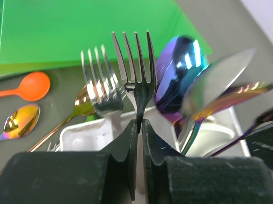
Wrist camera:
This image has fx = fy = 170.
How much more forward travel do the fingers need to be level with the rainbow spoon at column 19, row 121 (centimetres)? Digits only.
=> 3.1
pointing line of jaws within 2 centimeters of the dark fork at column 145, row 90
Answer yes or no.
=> No
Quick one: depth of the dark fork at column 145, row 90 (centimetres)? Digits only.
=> 13.2
